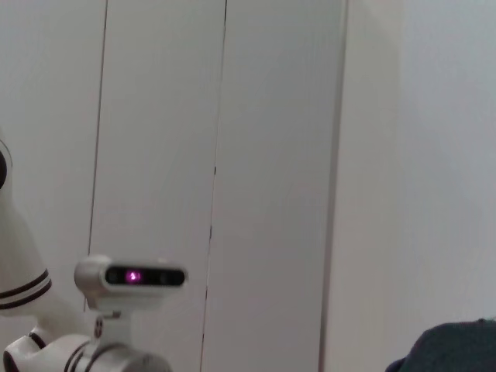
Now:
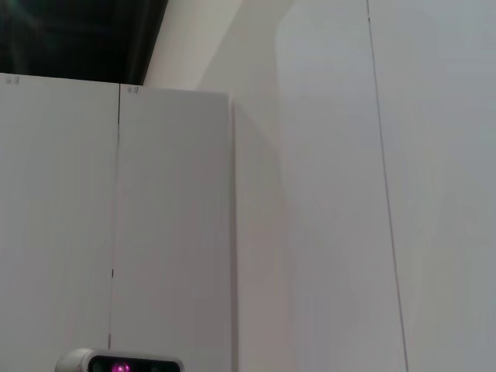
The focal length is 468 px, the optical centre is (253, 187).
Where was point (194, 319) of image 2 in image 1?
[290, 219]
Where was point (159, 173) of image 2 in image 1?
[263, 70]
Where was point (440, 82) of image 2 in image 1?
out of view
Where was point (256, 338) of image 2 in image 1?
[350, 243]
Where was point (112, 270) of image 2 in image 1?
[215, 164]
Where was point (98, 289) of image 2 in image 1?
[201, 181]
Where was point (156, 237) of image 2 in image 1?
[257, 136]
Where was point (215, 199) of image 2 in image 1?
[319, 101]
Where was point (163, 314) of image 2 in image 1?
[260, 210]
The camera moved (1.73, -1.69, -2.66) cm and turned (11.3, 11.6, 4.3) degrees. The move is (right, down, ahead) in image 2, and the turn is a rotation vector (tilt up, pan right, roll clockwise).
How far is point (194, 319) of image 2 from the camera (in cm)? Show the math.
Match in image 1: (290, 219)
Lens distortion: small
Corrected for the turn = (290, 219) rotated by (-11.3, -11.6, -4.3) degrees = (200, 315)
Parallax in x = 200 - 194 = 6 px, too small to triangulate
Depth: about 140.0 cm
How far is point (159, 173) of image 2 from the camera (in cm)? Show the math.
Match in image 1: (263, 70)
Lens distortion: small
Corrected for the turn = (263, 70) rotated by (-11.3, -11.6, -4.3) degrees = (163, 167)
Parallax in y = 167 - 173 = -6 px, too small to triangulate
Depth: about 151.1 cm
